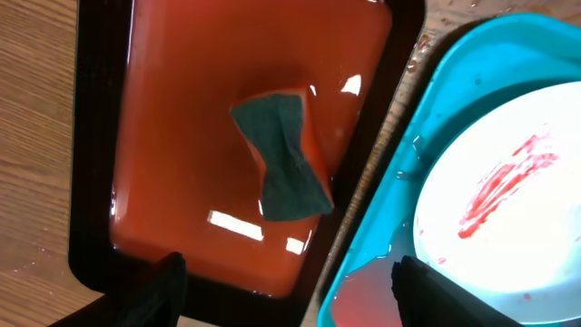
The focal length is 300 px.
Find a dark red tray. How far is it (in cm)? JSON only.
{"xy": [182, 91], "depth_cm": 21.4}
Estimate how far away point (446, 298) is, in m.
0.068
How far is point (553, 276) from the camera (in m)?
0.241
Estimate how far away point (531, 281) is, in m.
0.245
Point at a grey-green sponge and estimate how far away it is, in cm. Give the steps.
Location: (282, 163)
Edge pixels: (263, 97), (298, 219)
Size in pixels = √((298 - 263)² + (219 - 97)²) = 127 px
Physical size ≈ 8.8 cm
Distance from the camera = focal length × physical size / size in pixels = 300 × 8.8 / 127 = 20.8 cm
